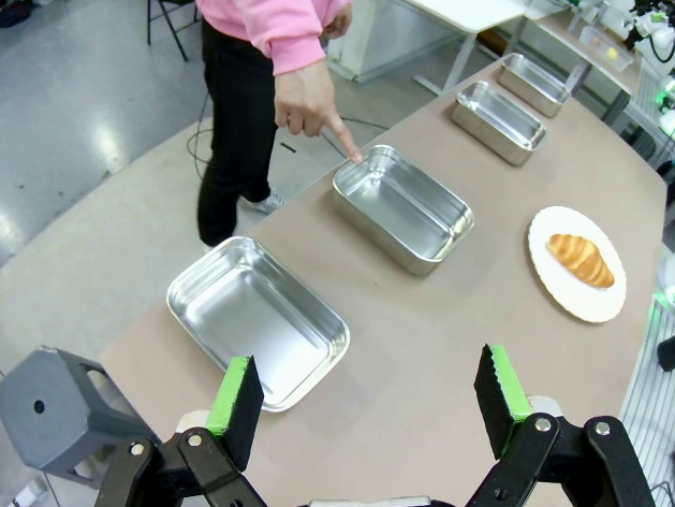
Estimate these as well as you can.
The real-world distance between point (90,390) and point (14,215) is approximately 1.3 metres.
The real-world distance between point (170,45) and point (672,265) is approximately 2.9 metres.
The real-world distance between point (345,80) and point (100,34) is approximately 1.9 metres.
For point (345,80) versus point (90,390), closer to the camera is point (90,390).
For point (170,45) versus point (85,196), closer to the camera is point (85,196).
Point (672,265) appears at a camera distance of 0.8 metres.
